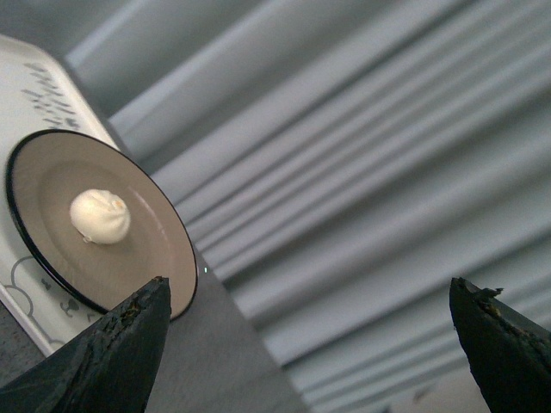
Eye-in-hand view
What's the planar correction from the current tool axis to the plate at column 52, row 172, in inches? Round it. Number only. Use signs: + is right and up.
[-9, -2]

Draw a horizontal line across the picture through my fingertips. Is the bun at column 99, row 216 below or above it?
above

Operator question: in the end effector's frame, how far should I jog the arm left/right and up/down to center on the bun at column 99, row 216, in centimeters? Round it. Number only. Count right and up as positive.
[-17, -9]

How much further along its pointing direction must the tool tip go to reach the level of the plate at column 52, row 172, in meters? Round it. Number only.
0.21

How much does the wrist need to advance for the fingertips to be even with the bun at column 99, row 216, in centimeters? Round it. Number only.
20

